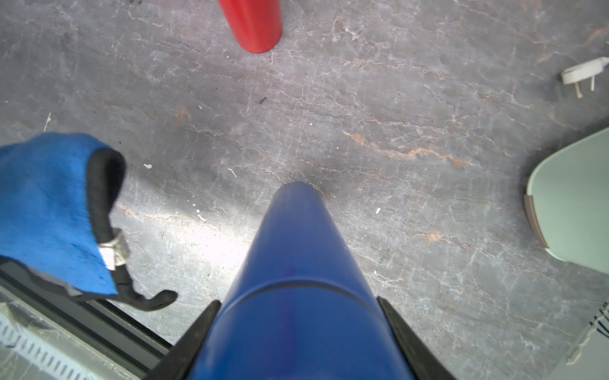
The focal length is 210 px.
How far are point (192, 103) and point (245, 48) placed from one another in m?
0.098

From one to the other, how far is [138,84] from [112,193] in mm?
227

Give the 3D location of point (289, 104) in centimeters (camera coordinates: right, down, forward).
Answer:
(-1.2, -10.6, 28.6)

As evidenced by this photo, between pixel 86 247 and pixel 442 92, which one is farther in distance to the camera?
pixel 442 92

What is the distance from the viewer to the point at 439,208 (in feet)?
0.966

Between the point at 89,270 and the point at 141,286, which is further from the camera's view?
the point at 141,286

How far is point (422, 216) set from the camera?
0.969 feet

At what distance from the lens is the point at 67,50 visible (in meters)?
0.284

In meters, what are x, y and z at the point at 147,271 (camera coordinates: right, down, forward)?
(-0.217, 0.110, 0.304)

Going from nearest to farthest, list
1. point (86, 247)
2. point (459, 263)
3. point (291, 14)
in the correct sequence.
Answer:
point (86, 247)
point (291, 14)
point (459, 263)

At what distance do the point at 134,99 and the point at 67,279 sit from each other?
23.3 cm

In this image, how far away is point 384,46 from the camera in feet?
0.920

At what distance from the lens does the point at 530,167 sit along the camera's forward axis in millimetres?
289

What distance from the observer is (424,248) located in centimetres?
29.8

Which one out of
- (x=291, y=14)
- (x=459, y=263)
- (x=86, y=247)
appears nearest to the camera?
(x=86, y=247)

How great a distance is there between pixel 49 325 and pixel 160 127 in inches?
12.36

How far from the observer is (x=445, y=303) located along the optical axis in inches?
11.95

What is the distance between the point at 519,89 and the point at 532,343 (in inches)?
13.21

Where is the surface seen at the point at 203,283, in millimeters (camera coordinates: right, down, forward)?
(-135, 125, 304)

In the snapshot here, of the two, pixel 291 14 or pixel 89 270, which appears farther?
pixel 291 14

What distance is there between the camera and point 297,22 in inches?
11.00

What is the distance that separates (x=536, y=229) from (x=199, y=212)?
448 millimetres

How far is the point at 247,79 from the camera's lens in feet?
0.934
